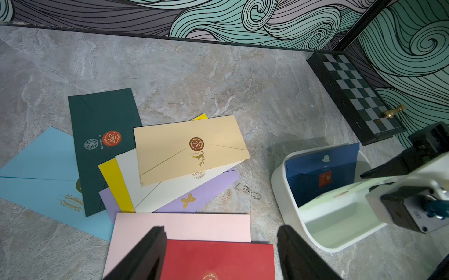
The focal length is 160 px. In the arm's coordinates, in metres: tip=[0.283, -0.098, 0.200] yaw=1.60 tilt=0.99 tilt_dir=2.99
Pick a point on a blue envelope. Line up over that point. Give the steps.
Blue envelope: at (39, 177)
Spot straight below the gripper: (191, 233)
Error right in the image ≈ -0.239 m
Error up in the image ≈ 0.073 m
Image right, in the arm's axes = (cos(yaw), sin(yaw)) = (cos(1.60), sin(1.60)) = (-0.029, 1.000)
Image up, in the arm's axes = (-sin(yaw), cos(yaw)) = (-1.000, -0.029)
Move = error right · image right + error up · image up = -0.239 · (-0.029, 1.000) + 0.073 · (-1.000, -0.029) = (-0.066, -0.241) m
New position = tip + move = (0.283, -0.098) + (-0.066, -0.241) = (0.217, -0.339) m
Length of the move = √((-0.066)² + (-0.241)²) = 0.250 m
Lined up before the move (within 0.02 m)? 0.250 ≥ 0.02, so no
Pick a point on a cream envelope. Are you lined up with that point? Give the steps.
Cream envelope: at (180, 149)
Spot straight below the gripper: (191, 233)
Error right in the image ≈ -0.036 m
Error up in the image ≈ 0.141 m
Image right, in the arm's axes = (cos(yaw), sin(yaw)) = (cos(1.60), sin(1.60)) = (-0.029, 1.000)
Image up, in the arm's axes = (-sin(yaw), cos(yaw)) = (-1.000, -0.029)
Move = error right · image right + error up · image up = -0.036 · (-0.029, 1.000) + 0.141 · (-1.000, -0.029) = (-0.140, -0.040) m
New position = tip + move = (0.283, -0.098) + (-0.140, -0.040) = (0.143, -0.138) m
Length of the move = √((-0.140)² + (-0.040)²) = 0.146 m
Lined up (within 0.02 m)? 0.146 ≥ 0.02, so no
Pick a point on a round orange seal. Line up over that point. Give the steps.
Round orange seal: at (111, 139)
Spot straight below the gripper: (191, 233)
Error right in the image ≈ -0.159 m
Error up in the image ≈ 0.144 m
Image right, in the arm's axes = (cos(yaw), sin(yaw)) = (cos(1.60), sin(1.60)) = (-0.029, 1.000)
Image up, in the arm's axes = (-sin(yaw), cos(yaw)) = (-1.000, -0.029)
Move = error right · image right + error up · image up = -0.159 · (-0.029, 1.000) + 0.144 · (-1.000, -0.029) = (-0.139, -0.163) m
New position = tip + move = (0.283, -0.098) + (-0.139, -0.163) = (0.144, -0.261) m
Length of the move = √((-0.139)² + (-0.163)²) = 0.214 m
Lined up before the move (within 0.02 m)? 0.214 ≥ 0.02, so no
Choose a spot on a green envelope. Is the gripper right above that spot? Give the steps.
Green envelope: at (103, 113)
Spot straight below the gripper: (191, 233)
Error right in the image ≈ -0.186 m
Error up in the image ≈ 0.195 m
Image right, in the arm's axes = (cos(yaw), sin(yaw)) = (cos(1.60), sin(1.60)) = (-0.029, 1.000)
Image up, in the arm's axes = (-sin(yaw), cos(yaw)) = (-1.000, -0.029)
Move = error right · image right + error up · image up = -0.186 · (-0.029, 1.000) + 0.195 · (-1.000, -0.029) = (-0.190, -0.192) m
New position = tip + move = (0.283, -0.098) + (-0.190, -0.192) = (0.093, -0.290) m
Length of the move = √((-0.190)² + (-0.192)²) = 0.270 m
Lined up (within 0.02 m)? 0.270 ≥ 0.02, so no
